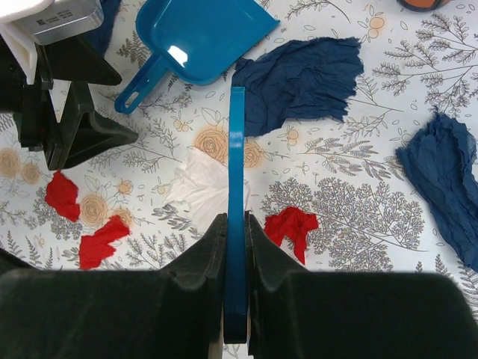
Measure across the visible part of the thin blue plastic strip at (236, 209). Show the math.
Real size: about 12.1 cm
Endpoints: (236, 87), (236, 343)
Size in pixels = 343 - 87 = 256 px
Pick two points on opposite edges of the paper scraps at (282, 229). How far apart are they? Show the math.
Real size: about 4.4 cm
Endpoints: (265, 223), (306, 238)
Size in pixels = sqrt((306 - 265)^2 + (238 - 223)^2) = 44 px
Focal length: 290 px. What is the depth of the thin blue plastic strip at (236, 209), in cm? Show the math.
Depth = focal length * real size / size in pixels = 290 * 12.1 / 256 = 13.7 cm
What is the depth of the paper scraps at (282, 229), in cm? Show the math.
Depth = focal length * real size / size in pixels = 290 * 4.4 / 44 = 29.0 cm
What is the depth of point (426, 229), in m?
0.27
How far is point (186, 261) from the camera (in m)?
0.09
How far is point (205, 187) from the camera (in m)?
0.32
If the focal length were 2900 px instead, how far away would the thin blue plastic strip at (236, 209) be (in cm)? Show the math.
Depth = focal length * real size / size in pixels = 2900 * 12.1 / 256 = 137.1 cm
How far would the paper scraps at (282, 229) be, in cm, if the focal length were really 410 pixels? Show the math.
Depth = focal length * real size / size in pixels = 410 * 4.4 / 44 = 41.0 cm
